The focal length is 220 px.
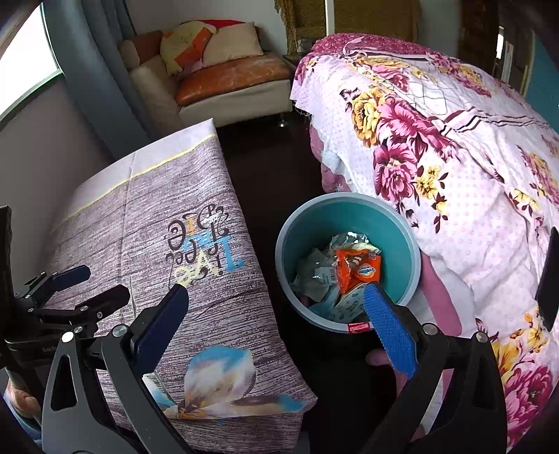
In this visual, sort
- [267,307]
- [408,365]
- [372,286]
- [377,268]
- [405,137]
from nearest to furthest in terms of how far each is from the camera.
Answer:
1. [408,365]
2. [372,286]
3. [267,307]
4. [405,137]
5. [377,268]

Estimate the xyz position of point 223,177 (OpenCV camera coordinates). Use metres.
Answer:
(-0.087, -0.079, 0.341)

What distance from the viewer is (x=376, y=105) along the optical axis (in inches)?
13.22

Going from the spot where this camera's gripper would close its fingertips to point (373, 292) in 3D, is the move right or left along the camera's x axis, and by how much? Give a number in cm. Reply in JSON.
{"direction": "right", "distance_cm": 5.0}

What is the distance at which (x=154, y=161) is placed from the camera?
424 millimetres

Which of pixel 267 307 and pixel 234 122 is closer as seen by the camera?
pixel 267 307

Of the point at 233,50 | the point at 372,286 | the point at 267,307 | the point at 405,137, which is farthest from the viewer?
the point at 233,50

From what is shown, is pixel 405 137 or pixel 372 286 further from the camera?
pixel 405 137

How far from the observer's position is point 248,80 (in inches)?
36.72

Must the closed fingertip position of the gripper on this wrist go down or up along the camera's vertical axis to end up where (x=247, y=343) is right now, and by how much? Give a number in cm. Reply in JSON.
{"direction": "down", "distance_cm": 9.2}

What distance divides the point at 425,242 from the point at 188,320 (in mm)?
342

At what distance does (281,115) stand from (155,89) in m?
0.78

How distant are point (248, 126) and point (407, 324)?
1.48 m

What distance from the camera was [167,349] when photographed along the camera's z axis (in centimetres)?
20.8

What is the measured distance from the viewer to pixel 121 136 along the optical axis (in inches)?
30.29

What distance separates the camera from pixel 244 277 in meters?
0.26

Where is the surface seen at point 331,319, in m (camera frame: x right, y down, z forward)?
(0.099, 0.168, 0.350)

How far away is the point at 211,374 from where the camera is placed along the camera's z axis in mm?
190

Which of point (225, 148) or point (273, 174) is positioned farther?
point (225, 148)

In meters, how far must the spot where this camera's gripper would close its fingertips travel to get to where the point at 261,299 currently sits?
0.13

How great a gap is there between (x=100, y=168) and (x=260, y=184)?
2.699 feet

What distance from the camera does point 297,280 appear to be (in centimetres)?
41.5

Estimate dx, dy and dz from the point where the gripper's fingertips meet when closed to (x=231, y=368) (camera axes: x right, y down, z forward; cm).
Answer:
(-4.9, 11.9, 6.3)

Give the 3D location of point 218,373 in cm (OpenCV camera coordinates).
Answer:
(-6.4, 16.4, 19.0)

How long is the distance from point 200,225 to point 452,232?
353 mm

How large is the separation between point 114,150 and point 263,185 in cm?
78.8

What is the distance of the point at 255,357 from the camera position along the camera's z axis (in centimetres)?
19.9
